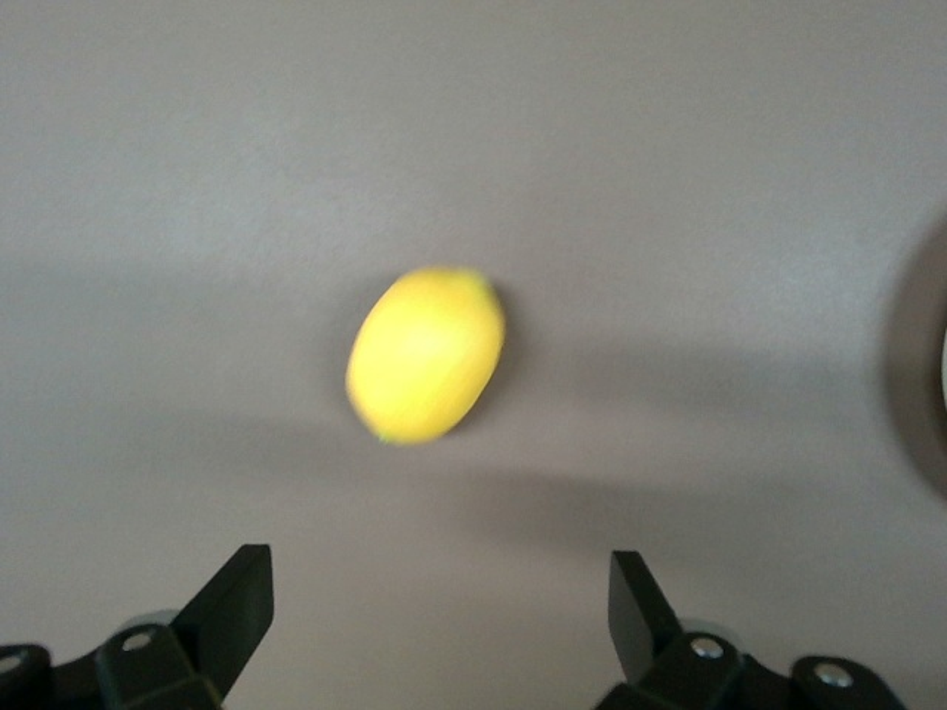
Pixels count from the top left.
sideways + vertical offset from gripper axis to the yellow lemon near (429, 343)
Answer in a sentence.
Move the gripper 1.0 centimetres to the left and 6.3 centimetres up.

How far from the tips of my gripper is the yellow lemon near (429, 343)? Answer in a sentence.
The Euclidean distance from the gripper fingertips to the yellow lemon near (429, 343) is 10.0 centimetres.

